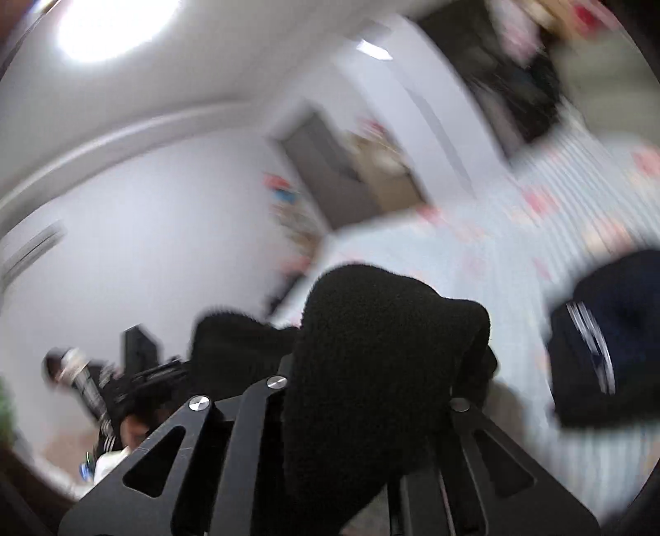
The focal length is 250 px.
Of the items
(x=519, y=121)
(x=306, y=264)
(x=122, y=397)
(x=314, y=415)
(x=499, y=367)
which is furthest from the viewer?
(x=306, y=264)

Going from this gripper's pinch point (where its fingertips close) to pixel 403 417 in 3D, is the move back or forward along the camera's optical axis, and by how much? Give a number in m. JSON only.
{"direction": "back", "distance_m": 0.063}

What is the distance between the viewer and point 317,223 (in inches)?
125.80

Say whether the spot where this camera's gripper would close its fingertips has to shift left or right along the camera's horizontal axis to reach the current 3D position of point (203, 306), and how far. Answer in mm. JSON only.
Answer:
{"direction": "left", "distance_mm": 1121}

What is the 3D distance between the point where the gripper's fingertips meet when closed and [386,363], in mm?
60

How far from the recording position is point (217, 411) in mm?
76

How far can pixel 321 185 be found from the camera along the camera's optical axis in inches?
122.09

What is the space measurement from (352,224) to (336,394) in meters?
3.200

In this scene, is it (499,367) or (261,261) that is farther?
(261,261)

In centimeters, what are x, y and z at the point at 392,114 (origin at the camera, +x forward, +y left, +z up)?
(180.0, -56.1, 135.8)

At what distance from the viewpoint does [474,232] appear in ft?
2.400

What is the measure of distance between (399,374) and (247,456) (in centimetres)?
5.0

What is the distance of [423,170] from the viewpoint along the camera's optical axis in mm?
1956

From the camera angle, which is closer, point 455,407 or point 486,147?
point 455,407

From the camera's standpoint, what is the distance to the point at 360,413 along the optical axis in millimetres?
66

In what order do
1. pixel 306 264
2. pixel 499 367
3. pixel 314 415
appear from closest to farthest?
pixel 314 415 → pixel 499 367 → pixel 306 264

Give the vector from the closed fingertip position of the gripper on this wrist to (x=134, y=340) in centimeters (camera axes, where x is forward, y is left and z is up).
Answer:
(11.6, 24.1, -4.6)

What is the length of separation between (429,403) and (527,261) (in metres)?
0.608

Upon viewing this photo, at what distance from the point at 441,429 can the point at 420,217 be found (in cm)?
120.9

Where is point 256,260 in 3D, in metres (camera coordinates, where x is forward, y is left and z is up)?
(2.595, 0.731, 0.144)

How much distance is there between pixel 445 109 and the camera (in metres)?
1.540

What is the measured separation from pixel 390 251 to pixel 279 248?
191.9cm

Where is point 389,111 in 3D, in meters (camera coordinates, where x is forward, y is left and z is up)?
(1.803, -0.536, 1.390)

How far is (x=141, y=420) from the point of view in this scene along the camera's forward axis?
0.665 ft

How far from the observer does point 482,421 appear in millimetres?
61

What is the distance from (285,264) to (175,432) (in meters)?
2.761

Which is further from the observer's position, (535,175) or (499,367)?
(535,175)
